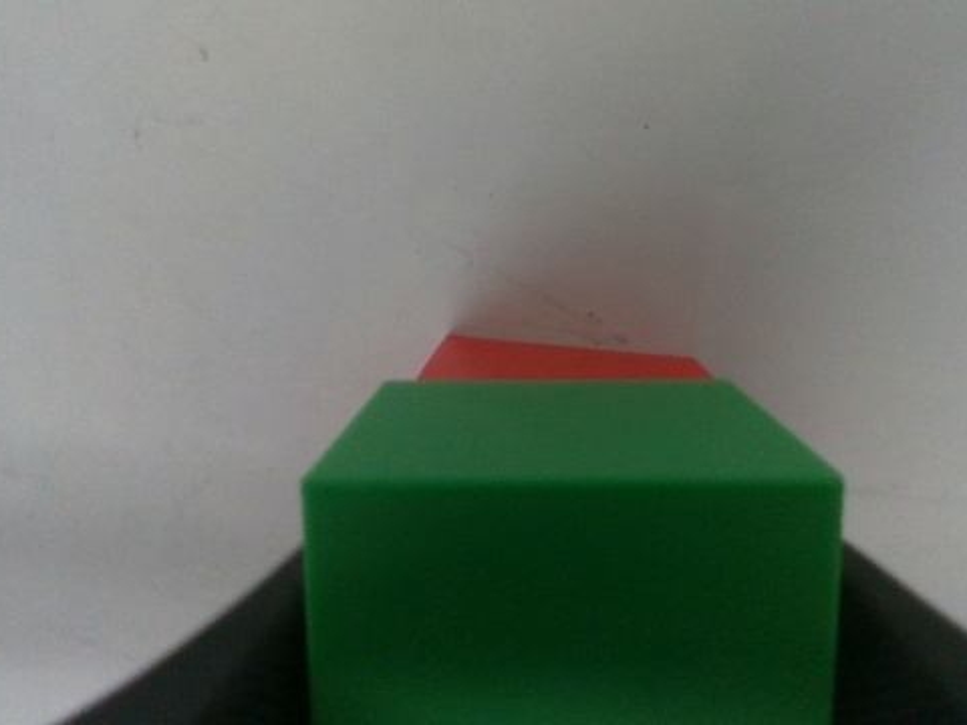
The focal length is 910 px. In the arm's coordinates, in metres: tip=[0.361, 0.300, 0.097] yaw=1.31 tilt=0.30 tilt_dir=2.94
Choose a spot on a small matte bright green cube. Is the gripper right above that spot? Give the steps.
Small matte bright green cube: pixel (573, 532)
Where the gripper would land: (564, 612)
Offset right in the image: about -0.001 m
Offset up in the image: about 0.018 m
Image right, in the arm's axes = (cos(yaw), sin(yaw)) = (cos(1.31), sin(1.31)) = (0.258, 0.966)
Image up, in the arm's axes = (-sin(yaw), cos(yaw)) = (-0.966, 0.258)
Move = offset right * image right + offset up * image up = -0.001 * (0.258, 0.966) + 0.018 * (-0.966, 0.258) = (-0.018, 0.004) m
New position = tip + move = (0.361, 0.300) + (-0.018, 0.004) = (0.343, 0.304) m
Length of the move = sqrt((-0.018)^2 + 0.004^2) = 0.018 m
Lined up (within 0.02 m)? 0.018 < 0.02, so yes
